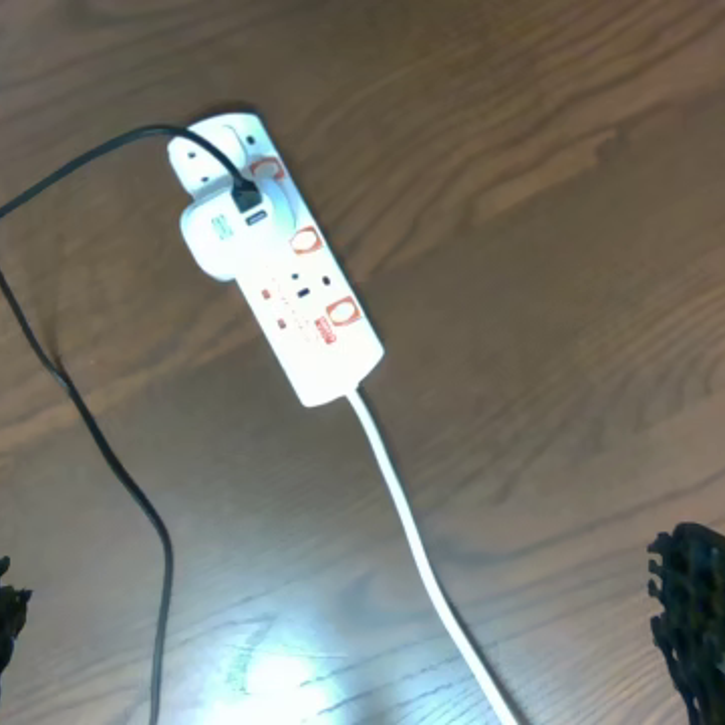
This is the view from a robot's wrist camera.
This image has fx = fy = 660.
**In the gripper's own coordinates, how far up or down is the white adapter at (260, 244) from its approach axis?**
down by 0.032 metres

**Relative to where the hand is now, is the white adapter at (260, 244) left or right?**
left

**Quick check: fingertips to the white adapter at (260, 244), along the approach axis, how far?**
0.327 metres

